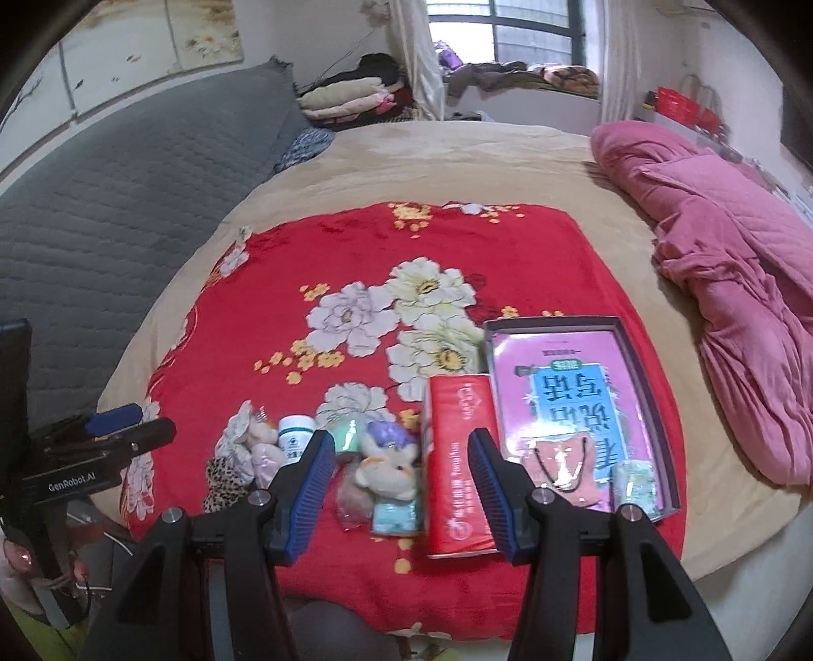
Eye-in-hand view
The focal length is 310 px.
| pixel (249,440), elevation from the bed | 6.2 centimeters |
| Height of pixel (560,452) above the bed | 2.5 centimeters |
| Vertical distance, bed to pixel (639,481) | 3.5 centimeters |
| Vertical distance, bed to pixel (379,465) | 6.3 centimeters |
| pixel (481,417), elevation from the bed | 8.3 centimeters |
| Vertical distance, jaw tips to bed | 23.1 centimeters |
